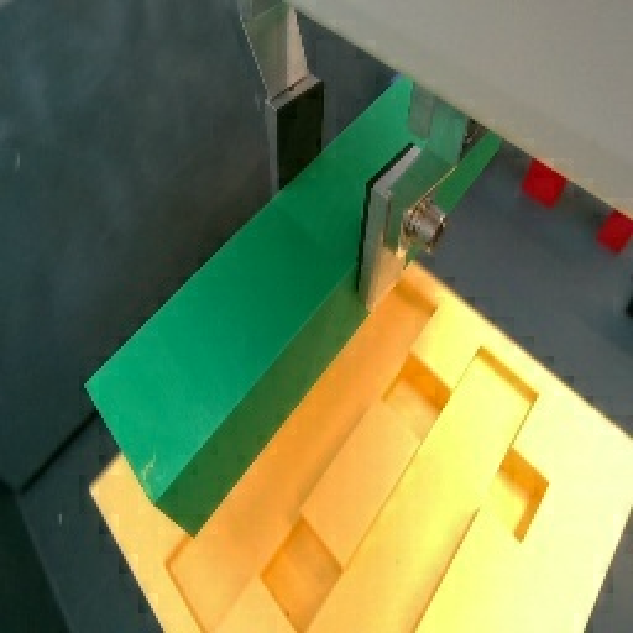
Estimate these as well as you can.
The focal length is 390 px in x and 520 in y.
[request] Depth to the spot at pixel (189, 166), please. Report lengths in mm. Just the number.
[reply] 328
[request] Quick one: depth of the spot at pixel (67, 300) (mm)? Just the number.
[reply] 289
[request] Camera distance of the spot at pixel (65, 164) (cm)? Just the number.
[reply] 28.3
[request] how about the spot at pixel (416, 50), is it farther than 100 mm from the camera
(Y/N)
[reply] N
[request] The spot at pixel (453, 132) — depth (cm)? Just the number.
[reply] 9.4
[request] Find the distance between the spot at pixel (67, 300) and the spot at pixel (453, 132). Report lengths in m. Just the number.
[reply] 0.292
